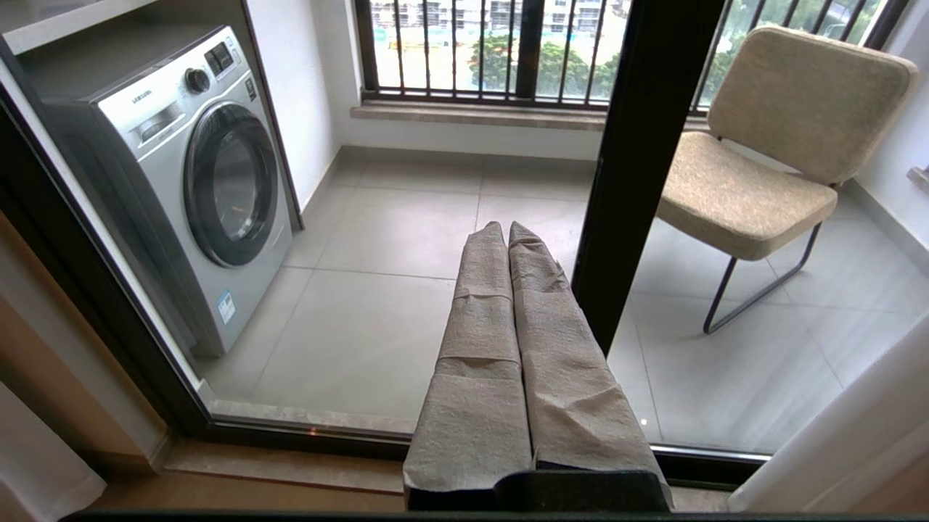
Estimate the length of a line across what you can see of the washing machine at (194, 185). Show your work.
Real size ≈ 82.9 cm
Edges: (117, 28), (255, 307)
Apparent size = √((255 - 117)² + (307 - 28)²) = 311 px
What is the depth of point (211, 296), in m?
1.290
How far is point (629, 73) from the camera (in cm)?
53.5
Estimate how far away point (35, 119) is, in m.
0.742
